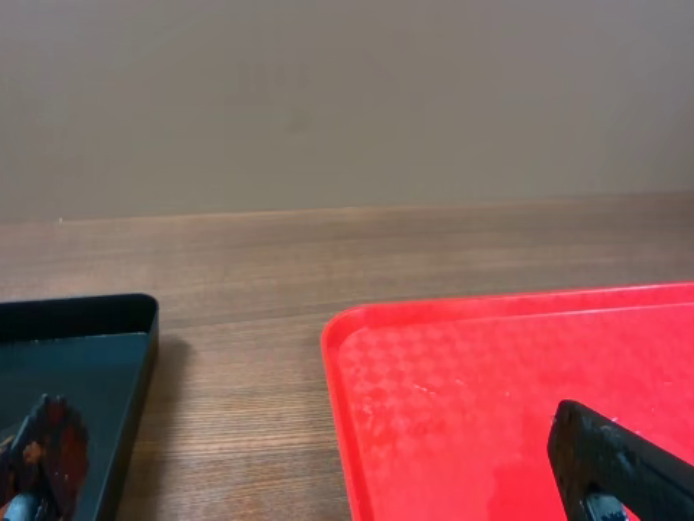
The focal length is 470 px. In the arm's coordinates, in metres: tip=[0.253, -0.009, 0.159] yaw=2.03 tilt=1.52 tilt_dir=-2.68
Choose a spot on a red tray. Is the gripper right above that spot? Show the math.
Red tray: pixel (548, 378)
Where the gripper would land: below the picture
Gap right in the picture ≈ 0.166 m
Gap up in the picture ≈ 0.189 m
Picture right, in the arm's axes = (cos(yaw), sin(yaw)) = (cos(2.03), sin(2.03)) = (-0.443, 0.896)
Picture up, in the arm's axes = (-sin(yaw), cos(yaw)) = (-0.896, -0.443)
Move = gap right × picture right + gap up × picture up = 0.166 × (-0.443, 0.896) + 0.189 × (-0.896, -0.443) = (-0.243, 0.065) m
Target = tip + move = (0.253, -0.009) + (-0.243, 0.065) = (0.010, 0.056) m
Length of the move = √((-0.243)² + 0.065²) = 0.252 m
Lined up (within 0.02 m)? 0.252 ≥ 0.02, so no
